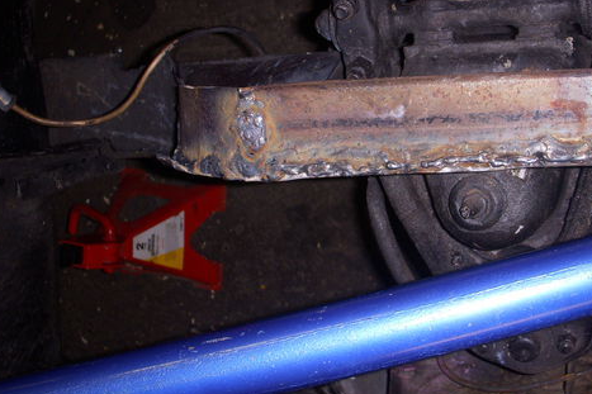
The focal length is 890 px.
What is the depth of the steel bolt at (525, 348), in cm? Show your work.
Edge pixels: (506, 348), (539, 348)
Real size: about 3.0 cm
Size in the image = 539 - 506 = 33 px
Depth = focal length * real size / size in the image = 890 * 3.0 / 33 = 80.9 cm
